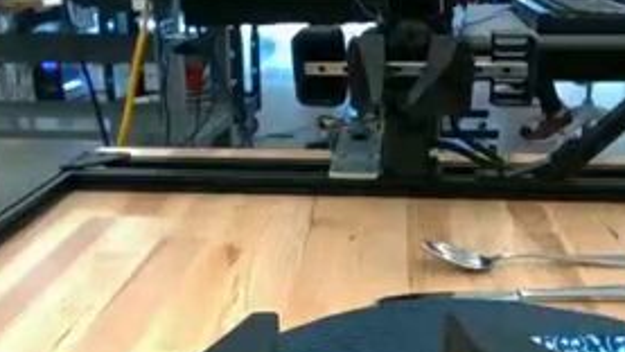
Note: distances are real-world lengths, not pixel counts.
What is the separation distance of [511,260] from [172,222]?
0.321 meters

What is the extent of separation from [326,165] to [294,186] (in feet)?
0.218

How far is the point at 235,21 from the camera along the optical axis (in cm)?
122.7

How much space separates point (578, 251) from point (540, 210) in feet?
0.322

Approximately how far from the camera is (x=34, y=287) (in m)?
0.572

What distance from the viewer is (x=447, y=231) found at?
693 millimetres

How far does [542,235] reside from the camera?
26.85 inches

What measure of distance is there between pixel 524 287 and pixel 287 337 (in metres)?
0.218

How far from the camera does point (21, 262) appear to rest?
2.038 ft

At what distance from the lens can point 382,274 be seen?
0.600 m

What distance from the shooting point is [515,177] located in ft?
2.656

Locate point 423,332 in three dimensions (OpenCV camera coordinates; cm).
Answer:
(7.0, 10.0, 46.1)

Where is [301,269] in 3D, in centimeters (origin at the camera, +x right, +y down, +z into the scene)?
(-1.0, 7.9, 60.9)

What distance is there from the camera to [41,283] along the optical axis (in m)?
0.581

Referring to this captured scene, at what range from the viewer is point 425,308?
491 mm

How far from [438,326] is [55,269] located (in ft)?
1.079

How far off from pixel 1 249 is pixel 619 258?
1.773ft

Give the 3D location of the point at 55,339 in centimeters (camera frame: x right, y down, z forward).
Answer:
(-17.5, 11.2, 48.8)
